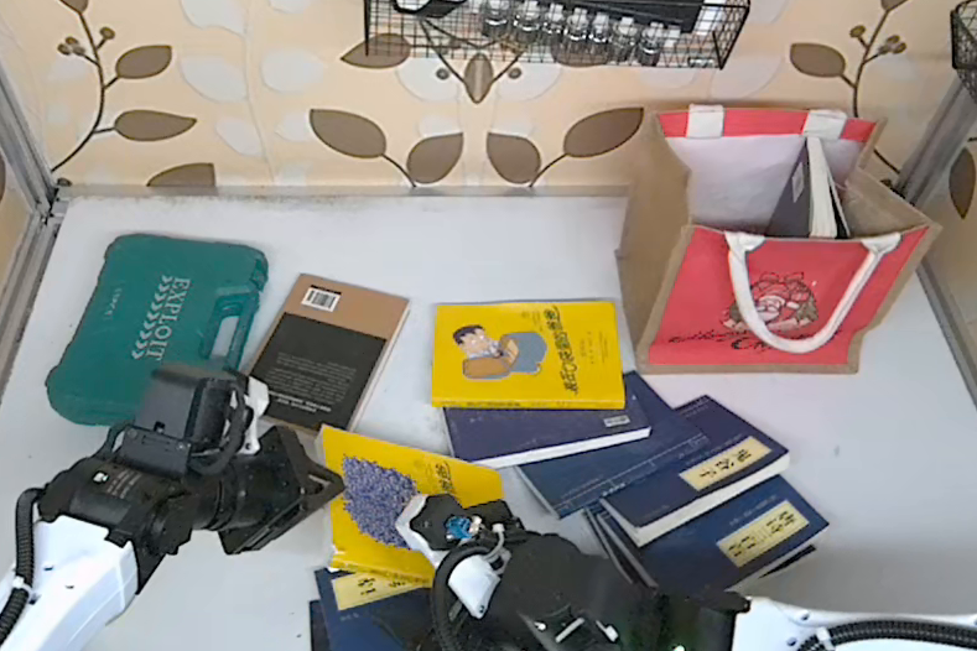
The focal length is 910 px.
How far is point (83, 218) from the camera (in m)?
1.215
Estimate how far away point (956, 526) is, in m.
0.920
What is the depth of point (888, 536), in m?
0.899
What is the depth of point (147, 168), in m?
1.232
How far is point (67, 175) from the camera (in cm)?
125.1
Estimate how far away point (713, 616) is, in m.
0.582
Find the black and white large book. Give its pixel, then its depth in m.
(815, 206), 0.923 m
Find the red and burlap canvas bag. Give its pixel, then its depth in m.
(767, 239), 0.862 m
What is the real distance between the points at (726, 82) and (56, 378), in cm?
85.9
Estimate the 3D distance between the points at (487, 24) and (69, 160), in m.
0.632
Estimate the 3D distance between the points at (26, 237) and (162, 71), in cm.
32.3
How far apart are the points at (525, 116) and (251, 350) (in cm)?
45.1
